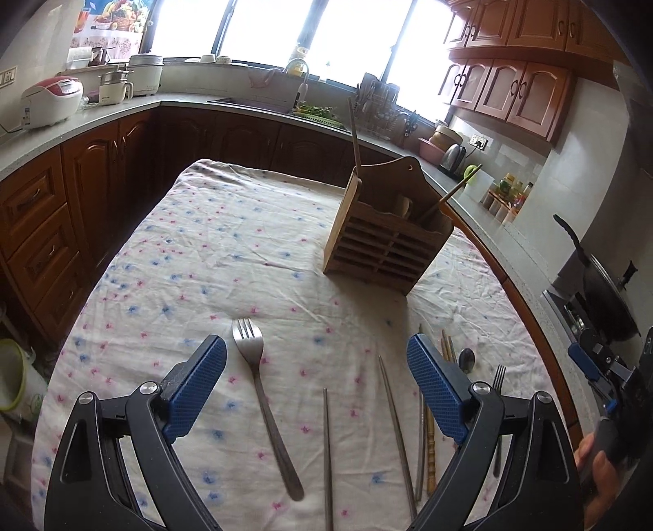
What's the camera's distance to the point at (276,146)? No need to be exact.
1.20 meters
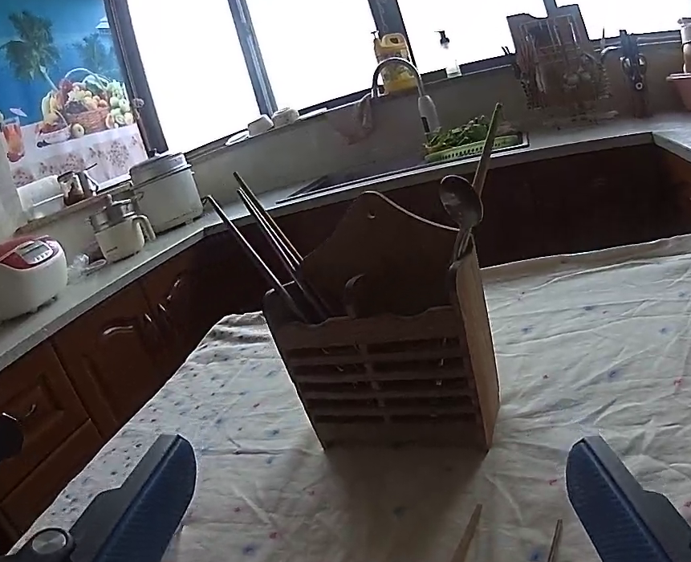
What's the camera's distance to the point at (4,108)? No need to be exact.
1.57 meters
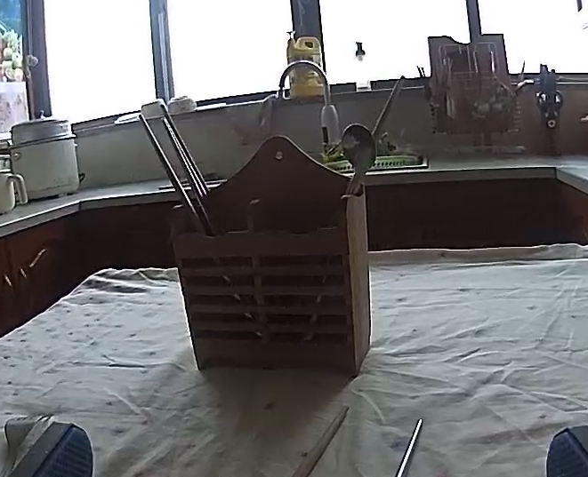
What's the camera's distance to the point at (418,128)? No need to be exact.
1.87 meters
